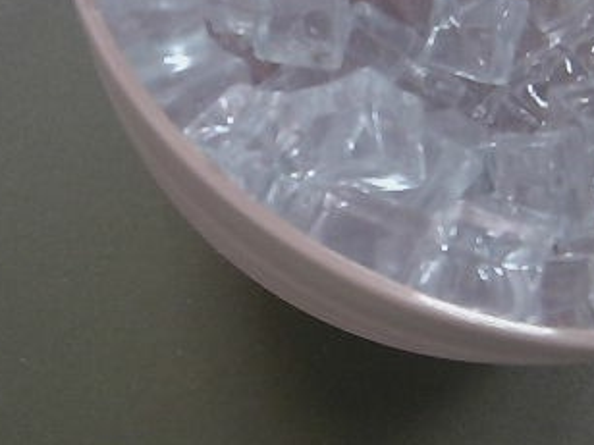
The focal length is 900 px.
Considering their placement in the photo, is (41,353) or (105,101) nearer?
(41,353)

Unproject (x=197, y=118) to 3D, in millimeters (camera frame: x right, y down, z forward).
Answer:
(-20, -21, 181)

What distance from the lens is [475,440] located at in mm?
255

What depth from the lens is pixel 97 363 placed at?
24.0 centimetres

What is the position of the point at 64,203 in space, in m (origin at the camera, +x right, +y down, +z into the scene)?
(-0.067, -0.005, 0.255)

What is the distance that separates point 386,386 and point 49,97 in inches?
5.16

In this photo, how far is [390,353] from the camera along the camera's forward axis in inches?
10.20

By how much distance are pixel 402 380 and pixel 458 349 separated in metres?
0.074

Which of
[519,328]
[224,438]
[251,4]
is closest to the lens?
[519,328]

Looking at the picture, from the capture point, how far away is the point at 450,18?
0.849 feet

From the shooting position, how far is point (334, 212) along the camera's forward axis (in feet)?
0.597

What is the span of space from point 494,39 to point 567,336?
0.117m

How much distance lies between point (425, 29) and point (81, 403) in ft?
0.471

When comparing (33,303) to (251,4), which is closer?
(251,4)

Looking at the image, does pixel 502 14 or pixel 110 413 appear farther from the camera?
pixel 502 14

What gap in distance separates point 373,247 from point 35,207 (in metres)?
0.117

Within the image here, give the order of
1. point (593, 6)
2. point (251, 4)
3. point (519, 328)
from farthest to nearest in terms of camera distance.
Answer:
point (593, 6) → point (251, 4) → point (519, 328)

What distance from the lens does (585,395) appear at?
26.8 cm

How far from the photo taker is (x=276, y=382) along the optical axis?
0.248 meters

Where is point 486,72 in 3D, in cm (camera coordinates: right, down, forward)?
(5.4, -4.3, 25.8)

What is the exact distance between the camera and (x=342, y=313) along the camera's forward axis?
0.184 meters

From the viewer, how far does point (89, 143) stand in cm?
26.4
